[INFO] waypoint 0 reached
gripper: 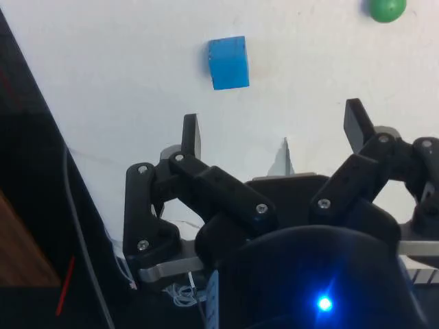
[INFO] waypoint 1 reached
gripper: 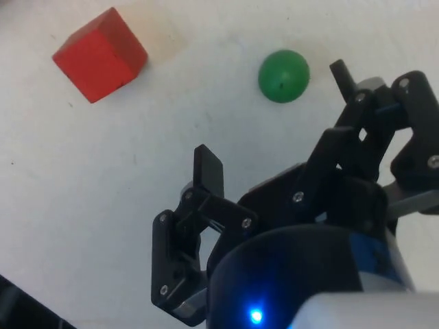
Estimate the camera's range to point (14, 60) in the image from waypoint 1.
About 38.8 cm.
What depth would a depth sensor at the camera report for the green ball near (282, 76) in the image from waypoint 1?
About 34.1 cm.
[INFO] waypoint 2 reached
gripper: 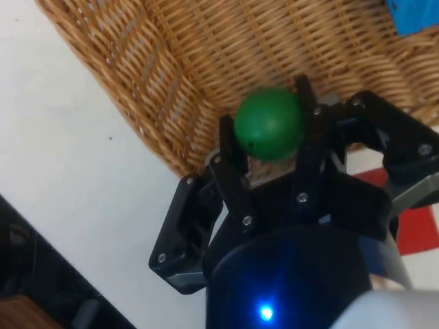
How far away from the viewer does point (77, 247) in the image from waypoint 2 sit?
About 47.6 cm.
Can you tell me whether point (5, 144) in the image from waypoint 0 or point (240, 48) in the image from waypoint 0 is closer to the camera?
Point (240, 48) in the image from waypoint 0.
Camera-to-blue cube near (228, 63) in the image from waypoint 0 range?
About 53.8 cm.
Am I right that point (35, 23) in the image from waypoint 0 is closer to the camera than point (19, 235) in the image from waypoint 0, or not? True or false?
True.
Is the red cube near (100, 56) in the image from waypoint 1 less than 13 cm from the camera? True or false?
False.
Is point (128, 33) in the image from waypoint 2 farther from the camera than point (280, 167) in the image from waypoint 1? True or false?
False.
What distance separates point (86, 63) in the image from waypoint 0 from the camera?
About 60.4 cm.
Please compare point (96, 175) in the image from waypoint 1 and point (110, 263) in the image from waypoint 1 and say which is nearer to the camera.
Point (96, 175) in the image from waypoint 1.
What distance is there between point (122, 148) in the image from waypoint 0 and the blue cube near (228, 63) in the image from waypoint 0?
About 28.0 cm.
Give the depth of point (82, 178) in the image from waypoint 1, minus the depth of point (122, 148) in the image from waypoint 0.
-25.0 cm.
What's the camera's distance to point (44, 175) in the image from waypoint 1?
About 47.6 cm.
